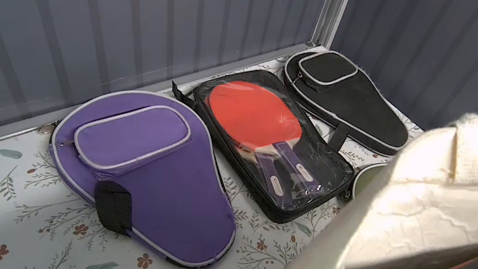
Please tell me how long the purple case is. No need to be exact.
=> 28 cm
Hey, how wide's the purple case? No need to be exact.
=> 18 cm
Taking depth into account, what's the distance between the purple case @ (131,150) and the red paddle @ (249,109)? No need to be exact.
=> 19 cm
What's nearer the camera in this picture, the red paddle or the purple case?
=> the purple case
